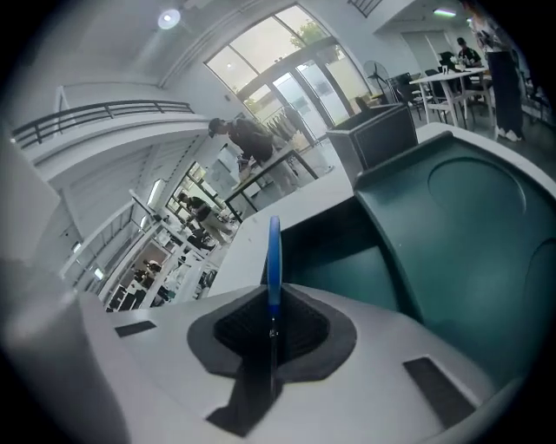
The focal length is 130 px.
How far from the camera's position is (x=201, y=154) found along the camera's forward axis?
3.60m

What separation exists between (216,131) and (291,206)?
1.76m

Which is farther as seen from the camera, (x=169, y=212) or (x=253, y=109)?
(x=169, y=212)

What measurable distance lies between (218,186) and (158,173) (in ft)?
6.21

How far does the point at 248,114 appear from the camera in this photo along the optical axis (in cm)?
299.9

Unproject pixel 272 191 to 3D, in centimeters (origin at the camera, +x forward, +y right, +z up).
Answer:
(326.9, -8.1, 69.8)

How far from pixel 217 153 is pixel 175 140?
4.208 ft

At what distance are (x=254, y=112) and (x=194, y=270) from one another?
4077 millimetres

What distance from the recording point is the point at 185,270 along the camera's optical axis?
1.76 m

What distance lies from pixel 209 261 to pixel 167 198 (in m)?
5.07

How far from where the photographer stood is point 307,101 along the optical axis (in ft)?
9.28

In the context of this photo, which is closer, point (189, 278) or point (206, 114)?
point (189, 278)

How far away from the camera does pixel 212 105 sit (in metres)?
2.81

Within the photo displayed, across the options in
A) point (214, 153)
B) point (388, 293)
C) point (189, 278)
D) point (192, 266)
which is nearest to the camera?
point (388, 293)

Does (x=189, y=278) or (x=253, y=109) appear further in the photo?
(x=253, y=109)

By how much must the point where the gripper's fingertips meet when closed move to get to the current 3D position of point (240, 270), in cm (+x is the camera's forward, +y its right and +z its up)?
(16.0, -7.0, -6.1)

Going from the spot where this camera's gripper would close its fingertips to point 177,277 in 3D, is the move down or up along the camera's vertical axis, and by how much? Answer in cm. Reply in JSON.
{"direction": "down", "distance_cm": 86.6}

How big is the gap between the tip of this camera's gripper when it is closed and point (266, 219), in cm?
25.6

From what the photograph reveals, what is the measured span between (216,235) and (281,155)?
9.089 ft

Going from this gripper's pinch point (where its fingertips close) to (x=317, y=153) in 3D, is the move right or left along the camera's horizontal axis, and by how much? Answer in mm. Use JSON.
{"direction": "right", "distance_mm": 1037}

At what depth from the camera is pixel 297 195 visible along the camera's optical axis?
0.32 metres

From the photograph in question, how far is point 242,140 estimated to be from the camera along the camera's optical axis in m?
1.49

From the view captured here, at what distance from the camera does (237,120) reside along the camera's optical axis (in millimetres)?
1361

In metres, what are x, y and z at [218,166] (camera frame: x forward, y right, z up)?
(3.507, -1.675, 1.548)

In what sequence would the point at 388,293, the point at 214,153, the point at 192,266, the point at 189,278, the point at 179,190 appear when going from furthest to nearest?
the point at 179,190 → the point at 214,153 → the point at 192,266 → the point at 189,278 → the point at 388,293

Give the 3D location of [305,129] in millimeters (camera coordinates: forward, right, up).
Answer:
(3291, 862, 2574)

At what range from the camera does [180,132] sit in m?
1.98
